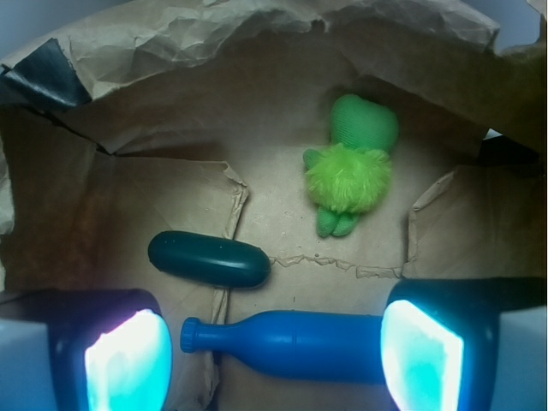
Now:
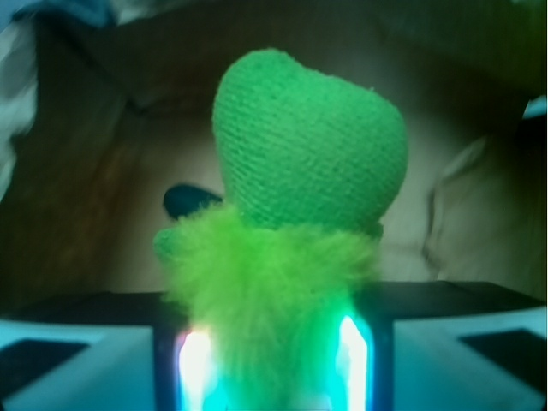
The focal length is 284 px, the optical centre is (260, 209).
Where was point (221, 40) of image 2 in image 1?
[190, 85]
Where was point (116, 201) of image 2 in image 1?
[96, 251]
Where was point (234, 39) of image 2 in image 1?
[204, 83]
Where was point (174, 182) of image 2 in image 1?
[157, 230]
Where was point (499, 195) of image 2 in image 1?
[466, 217]
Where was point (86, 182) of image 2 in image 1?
[63, 238]
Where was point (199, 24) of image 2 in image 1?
[166, 73]
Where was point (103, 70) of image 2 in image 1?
[68, 126]
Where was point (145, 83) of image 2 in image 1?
[113, 131]
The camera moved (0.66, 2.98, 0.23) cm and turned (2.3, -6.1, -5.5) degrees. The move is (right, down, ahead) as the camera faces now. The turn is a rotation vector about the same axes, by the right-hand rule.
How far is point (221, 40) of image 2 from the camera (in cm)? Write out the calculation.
In image 1: (190, 85)
Lens distortion: small
With the camera's turn undone = (190, 85) rotated by (-2.3, 6.1, 5.5) degrees = (233, 96)
Disparity in y = 96 - 40 = 56 px
Pixels from centre = 96 - 209 = -113 px
Depth = (focal length * move down - pixels from centre * move ahead) / disparity = (284 * 2.98 - (-113) * 0.23) / 56 = (846.32 - (-25.99)) / 56 = 872.31 / 56 = 15.6 cm
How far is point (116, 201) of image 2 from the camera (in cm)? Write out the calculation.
In image 1: (96, 251)
Lens distortion: small
With the camera's turn undone = (96, 251) rotated by (-2.3, 6.1, 5.5) degrees = (130, 246)
Disparity in y = 246 - 201 = 45 px
Pixels from centre = 246 - 209 = 37 px
Depth = (focal length * move down - pixels from centre * move ahead) / disparity = (284 * 2.98 - 37 * 0.23) / 45 = (846.32 - 8.51) / 45 = 837.81 / 45 = 18.6 cm
